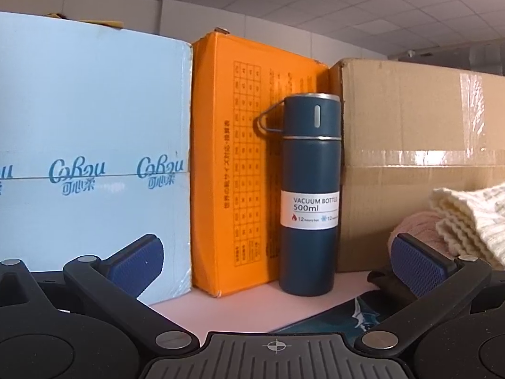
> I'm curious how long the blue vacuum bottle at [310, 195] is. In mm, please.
212 millimetres
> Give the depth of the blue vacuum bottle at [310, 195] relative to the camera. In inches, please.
13.9 inches
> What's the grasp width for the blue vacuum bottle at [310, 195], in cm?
6.1 centimetres
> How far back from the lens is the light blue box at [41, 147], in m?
0.236 metres
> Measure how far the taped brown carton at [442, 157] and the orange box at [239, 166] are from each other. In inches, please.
10.5 inches
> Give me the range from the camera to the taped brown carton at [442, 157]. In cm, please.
43.1 centimetres
